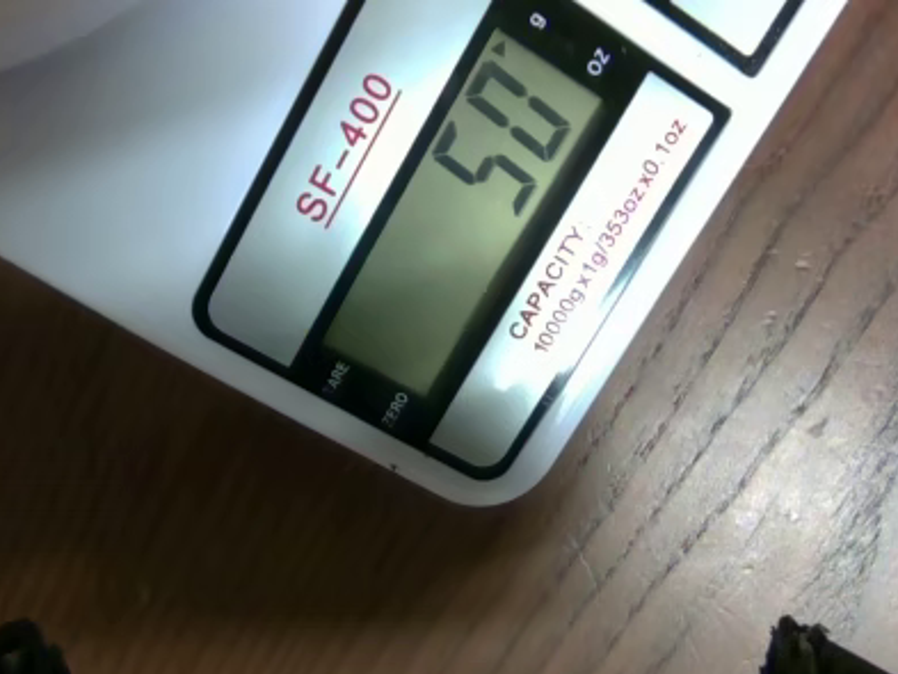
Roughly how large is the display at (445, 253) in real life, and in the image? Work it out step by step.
True span ~ 5.2 cm
Edges: (380, 371), (550, 65)
Apparent span = sqrt((550 - 380)**2 + (371 - 65)**2) = 350 px
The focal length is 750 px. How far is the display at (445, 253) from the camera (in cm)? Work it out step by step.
Distance = focal length * true span / apparent span = 750 * 5.2 / 350 = 11.1 cm
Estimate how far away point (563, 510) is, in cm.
14.1
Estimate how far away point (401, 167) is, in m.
0.11
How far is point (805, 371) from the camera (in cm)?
13.5
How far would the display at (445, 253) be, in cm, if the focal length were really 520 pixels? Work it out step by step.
Distance = focal length * true span / apparent span = 520 * 5.2 / 350 = 7.7 cm
